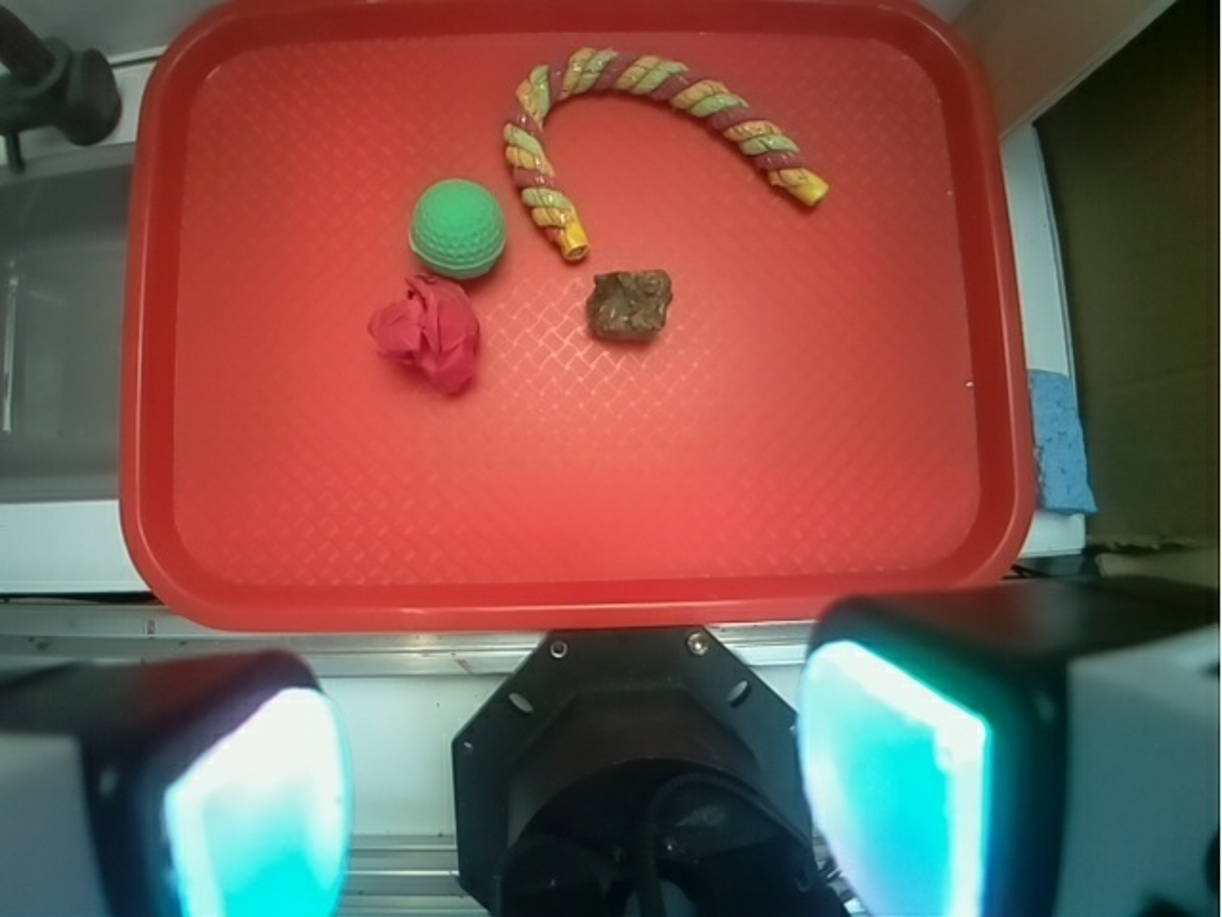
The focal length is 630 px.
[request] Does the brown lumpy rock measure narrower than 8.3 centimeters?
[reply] yes
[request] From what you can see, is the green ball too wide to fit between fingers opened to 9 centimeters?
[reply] no
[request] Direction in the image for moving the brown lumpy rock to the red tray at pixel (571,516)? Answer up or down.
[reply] down
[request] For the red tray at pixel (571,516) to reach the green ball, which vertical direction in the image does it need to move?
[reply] up
